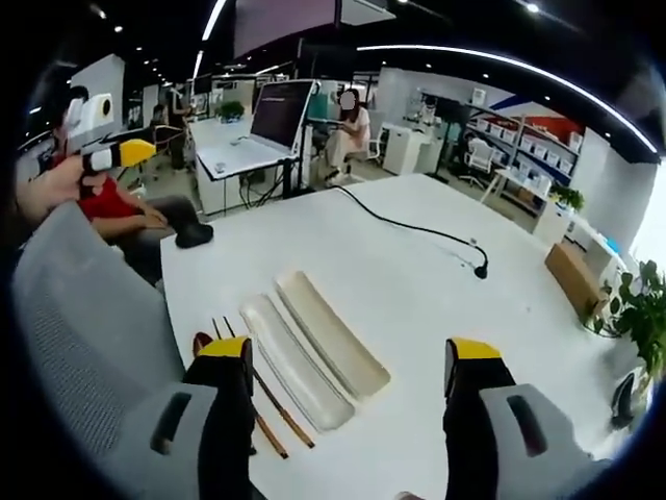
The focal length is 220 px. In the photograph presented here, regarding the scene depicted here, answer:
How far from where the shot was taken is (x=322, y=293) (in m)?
0.347

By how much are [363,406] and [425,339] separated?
0.154 m

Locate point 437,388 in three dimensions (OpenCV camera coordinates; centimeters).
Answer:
(13.6, 21.0, 24.9)

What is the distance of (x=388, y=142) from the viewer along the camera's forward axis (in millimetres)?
3497

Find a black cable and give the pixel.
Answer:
(417, 228)

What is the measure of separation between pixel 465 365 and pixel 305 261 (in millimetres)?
386

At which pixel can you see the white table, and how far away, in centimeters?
(438, 302), 38.9 centimeters

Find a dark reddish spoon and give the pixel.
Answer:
(203, 342)

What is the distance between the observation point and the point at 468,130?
4.339 metres

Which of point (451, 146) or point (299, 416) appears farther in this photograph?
point (451, 146)

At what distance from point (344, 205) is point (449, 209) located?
409 millimetres

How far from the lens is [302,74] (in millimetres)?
1554

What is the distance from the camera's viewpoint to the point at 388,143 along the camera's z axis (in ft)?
11.491

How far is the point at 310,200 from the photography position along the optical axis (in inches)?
25.97

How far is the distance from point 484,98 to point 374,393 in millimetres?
6282

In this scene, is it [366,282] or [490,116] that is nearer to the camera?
[366,282]

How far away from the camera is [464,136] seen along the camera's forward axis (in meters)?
4.386

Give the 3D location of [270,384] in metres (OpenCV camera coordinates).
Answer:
(-0.097, 0.185, 0.233)

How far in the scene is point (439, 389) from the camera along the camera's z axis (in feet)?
0.812

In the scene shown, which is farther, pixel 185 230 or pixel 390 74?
pixel 390 74
